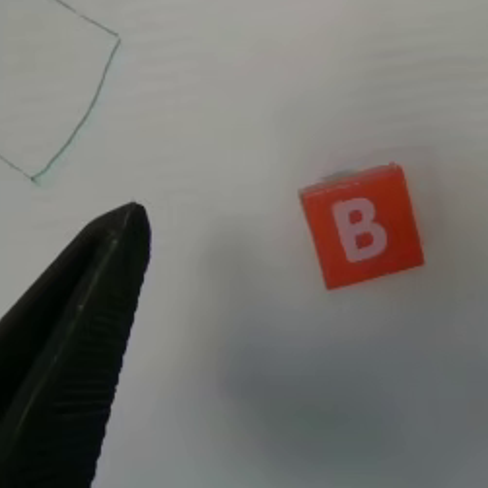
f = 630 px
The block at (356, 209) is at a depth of 0.17 meters.
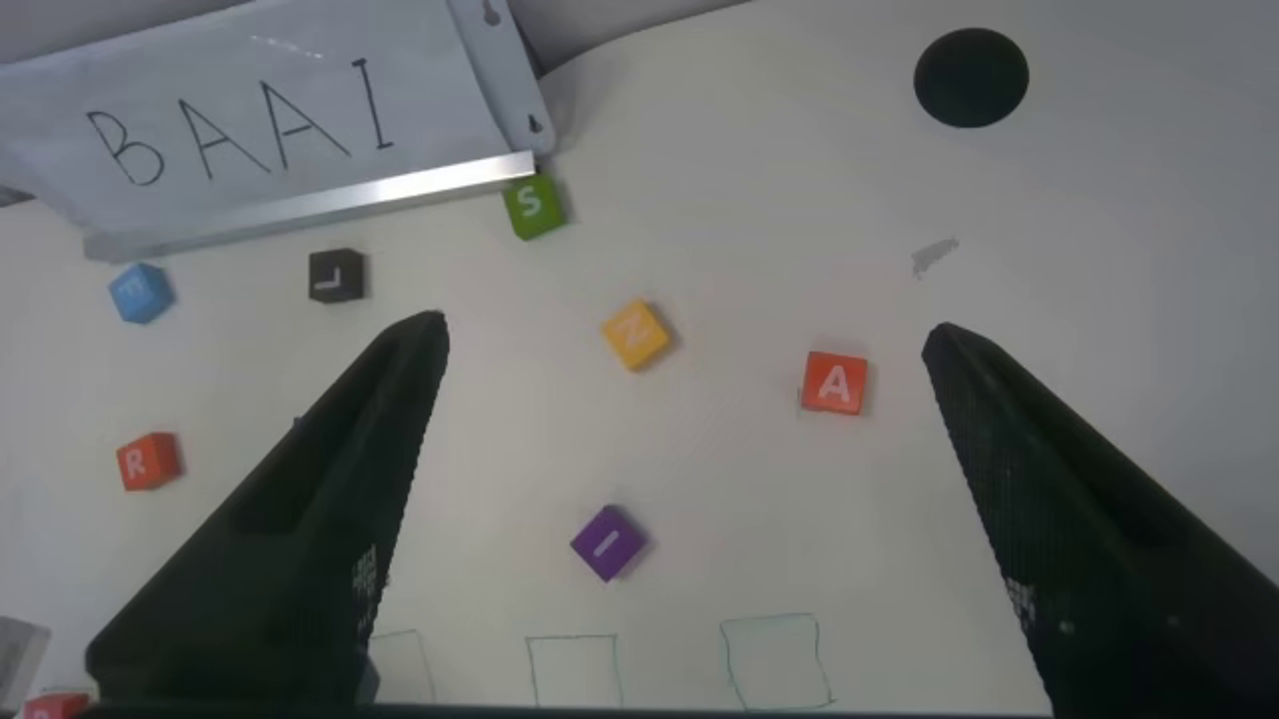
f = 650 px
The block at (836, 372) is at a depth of 0.34 meters.
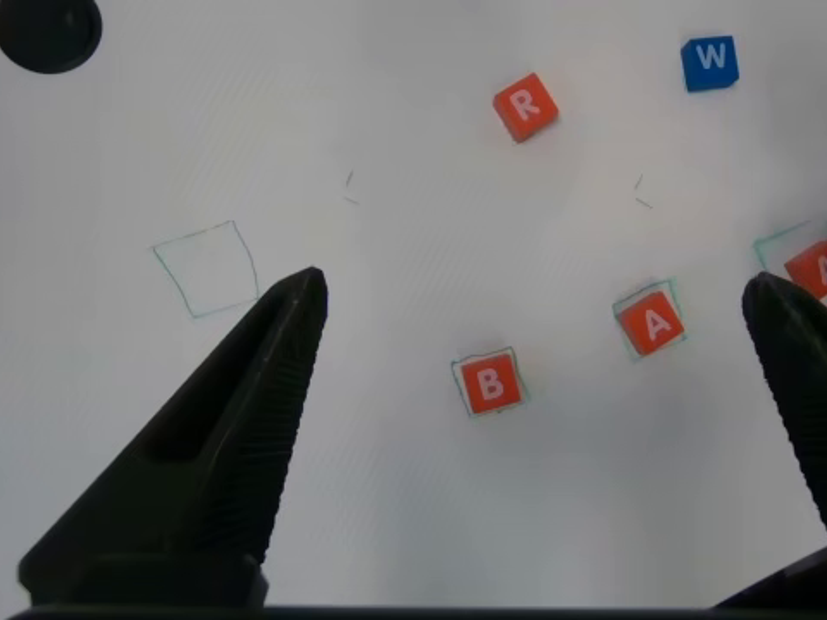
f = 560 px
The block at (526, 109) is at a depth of 0.34 meters.
